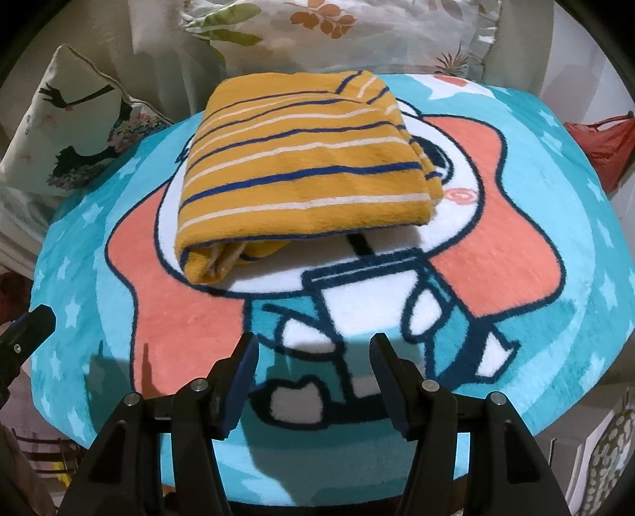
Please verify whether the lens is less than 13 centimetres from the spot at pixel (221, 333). No.
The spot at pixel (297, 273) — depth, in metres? Its depth is about 0.185 metres.
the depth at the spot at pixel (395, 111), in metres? Roughly 0.168 metres from the viewpoint.
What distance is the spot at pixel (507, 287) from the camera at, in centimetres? It's 15.4 centimetres away.
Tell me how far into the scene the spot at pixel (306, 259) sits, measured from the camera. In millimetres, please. The spot at pixel (306, 259) sits about 187 millimetres away.
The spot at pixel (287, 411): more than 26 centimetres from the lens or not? No.
